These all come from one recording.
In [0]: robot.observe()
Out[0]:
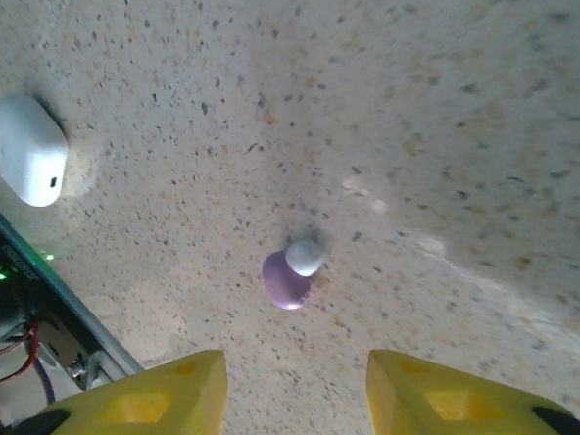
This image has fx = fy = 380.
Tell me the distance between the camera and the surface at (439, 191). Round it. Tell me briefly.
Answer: Around 0.10 m.
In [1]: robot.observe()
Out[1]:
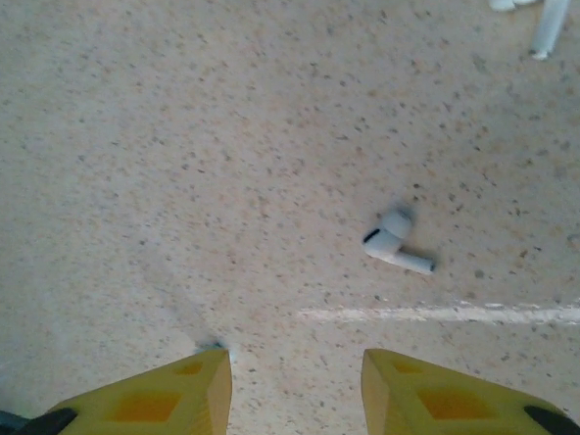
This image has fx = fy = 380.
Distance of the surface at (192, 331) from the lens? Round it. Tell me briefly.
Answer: Maybe 0.25 m.
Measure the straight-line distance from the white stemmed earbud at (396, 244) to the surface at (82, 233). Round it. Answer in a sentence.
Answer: That's roughly 0.24 m.
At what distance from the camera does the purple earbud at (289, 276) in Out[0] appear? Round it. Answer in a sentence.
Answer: The camera is 0.13 m from the purple earbud at (289, 276) in Out[0].
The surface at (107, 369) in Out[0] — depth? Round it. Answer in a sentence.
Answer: It's 0.29 m away.
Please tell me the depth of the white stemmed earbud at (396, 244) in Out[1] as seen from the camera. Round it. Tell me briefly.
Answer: Looks like 0.16 m.
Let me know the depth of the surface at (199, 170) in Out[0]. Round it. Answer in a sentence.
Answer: The depth is 0.16 m.
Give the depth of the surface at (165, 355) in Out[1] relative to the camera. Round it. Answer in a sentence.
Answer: It's 0.28 m away.
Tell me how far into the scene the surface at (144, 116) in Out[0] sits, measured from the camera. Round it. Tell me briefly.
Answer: Close to 0.16 m.
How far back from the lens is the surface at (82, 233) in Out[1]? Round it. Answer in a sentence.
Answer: It's about 0.29 m away.
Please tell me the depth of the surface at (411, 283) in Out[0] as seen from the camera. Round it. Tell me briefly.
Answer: Depth: 0.12 m.
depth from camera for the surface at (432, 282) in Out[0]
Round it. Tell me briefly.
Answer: 0.11 m, roughly.
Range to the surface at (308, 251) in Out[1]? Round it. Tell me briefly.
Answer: Close to 0.19 m.
